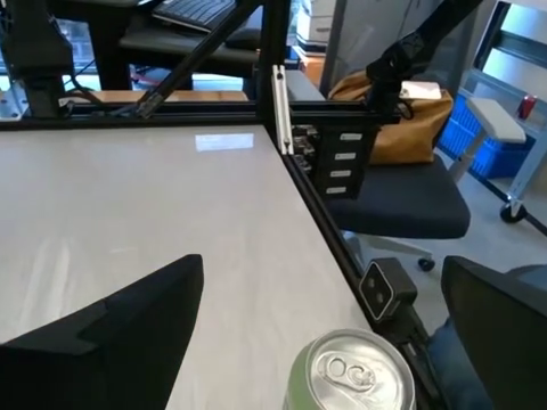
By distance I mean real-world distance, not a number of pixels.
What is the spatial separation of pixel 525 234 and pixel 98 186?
2.043 meters

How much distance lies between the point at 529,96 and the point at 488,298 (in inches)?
105.97

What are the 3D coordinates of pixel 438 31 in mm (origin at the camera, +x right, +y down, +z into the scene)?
(307, -324, 683)

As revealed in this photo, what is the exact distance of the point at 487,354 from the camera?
0.084 meters

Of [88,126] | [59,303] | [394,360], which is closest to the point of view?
[394,360]

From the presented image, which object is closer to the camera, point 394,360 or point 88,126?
point 394,360

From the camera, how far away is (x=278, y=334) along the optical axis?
334 millimetres

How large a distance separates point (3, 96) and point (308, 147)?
0.553 metres

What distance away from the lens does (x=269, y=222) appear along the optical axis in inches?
18.32

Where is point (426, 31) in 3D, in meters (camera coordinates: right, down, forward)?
(0.289, -0.327, 0.691)

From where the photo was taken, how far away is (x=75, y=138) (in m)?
0.585

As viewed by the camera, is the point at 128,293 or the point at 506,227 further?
the point at 506,227

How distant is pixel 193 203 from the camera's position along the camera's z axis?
0.482m

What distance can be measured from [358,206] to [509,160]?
1.665 metres

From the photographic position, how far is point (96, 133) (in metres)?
0.602

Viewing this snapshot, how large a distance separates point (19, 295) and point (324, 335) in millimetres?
302

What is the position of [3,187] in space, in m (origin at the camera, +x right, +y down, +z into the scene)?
(-0.344, -0.022, 0.469)

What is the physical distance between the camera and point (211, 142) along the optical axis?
0.619m

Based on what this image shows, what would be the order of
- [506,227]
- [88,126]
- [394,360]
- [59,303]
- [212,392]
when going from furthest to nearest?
1. [506,227]
2. [88,126]
3. [59,303]
4. [212,392]
5. [394,360]

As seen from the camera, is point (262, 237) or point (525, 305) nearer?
point (525, 305)

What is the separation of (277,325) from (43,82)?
20.35 inches

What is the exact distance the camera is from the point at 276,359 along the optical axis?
31.4 centimetres

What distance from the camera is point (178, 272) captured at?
0.298 feet
